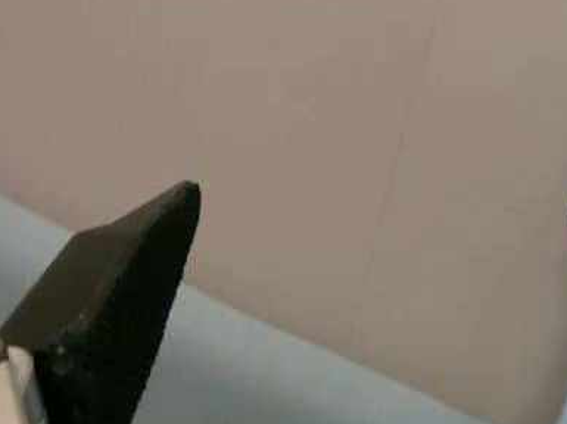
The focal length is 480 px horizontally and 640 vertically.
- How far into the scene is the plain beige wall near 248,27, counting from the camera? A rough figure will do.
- 0.61 meters
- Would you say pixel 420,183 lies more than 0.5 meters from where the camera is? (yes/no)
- yes
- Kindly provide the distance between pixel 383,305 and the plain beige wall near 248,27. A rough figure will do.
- 0.33 meters
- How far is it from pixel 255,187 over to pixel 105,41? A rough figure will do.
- 0.23 meters
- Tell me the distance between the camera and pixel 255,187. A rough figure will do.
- 0.63 meters
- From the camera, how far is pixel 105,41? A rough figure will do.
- 0.64 meters
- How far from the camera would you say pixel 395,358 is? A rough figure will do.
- 0.65 meters
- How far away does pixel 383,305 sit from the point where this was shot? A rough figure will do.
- 0.64 meters
